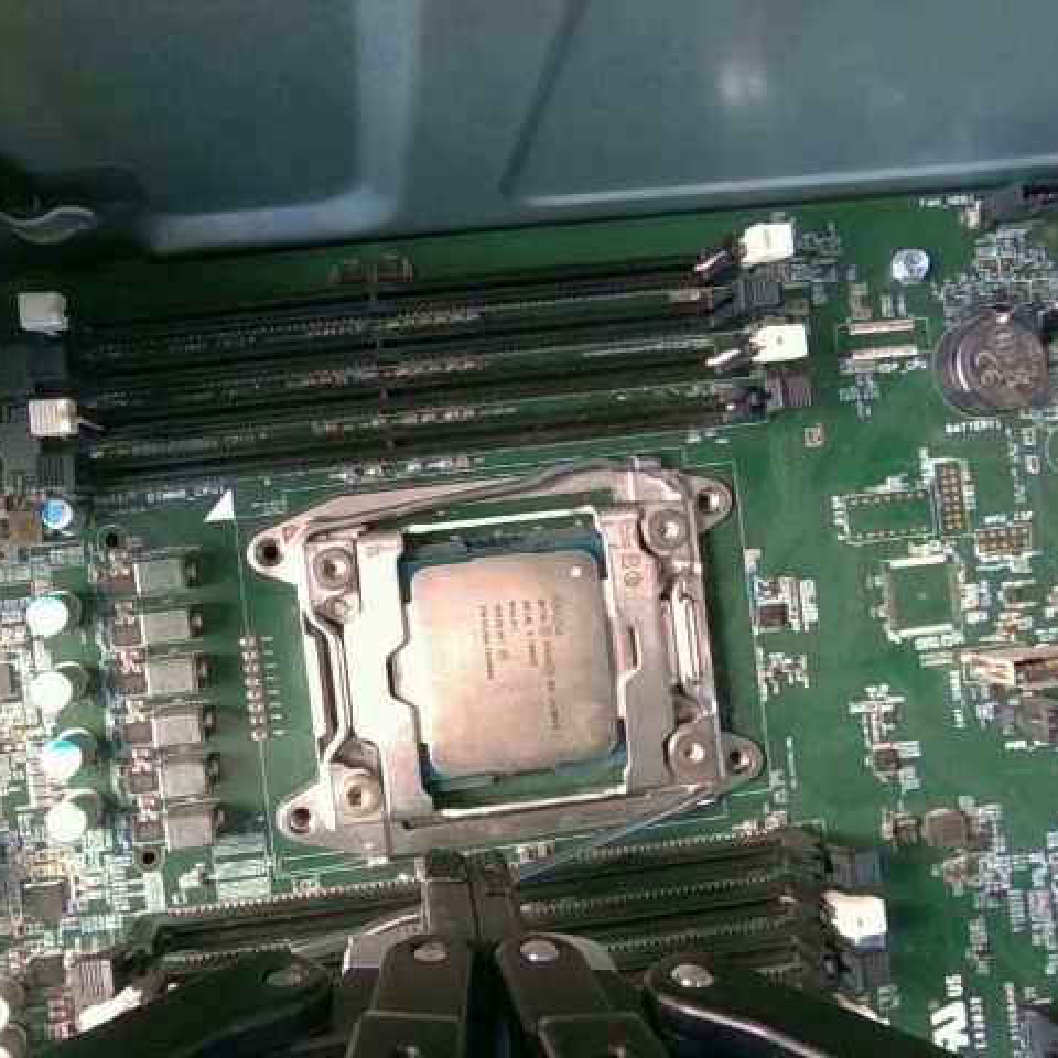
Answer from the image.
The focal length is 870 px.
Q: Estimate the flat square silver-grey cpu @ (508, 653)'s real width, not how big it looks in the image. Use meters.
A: 0.044 m
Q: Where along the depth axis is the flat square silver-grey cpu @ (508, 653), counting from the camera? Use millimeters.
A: 177 mm
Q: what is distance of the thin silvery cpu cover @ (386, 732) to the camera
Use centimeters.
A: 17.6 cm
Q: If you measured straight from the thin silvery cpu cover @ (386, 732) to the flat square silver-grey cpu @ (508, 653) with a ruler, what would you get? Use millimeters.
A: 29 mm
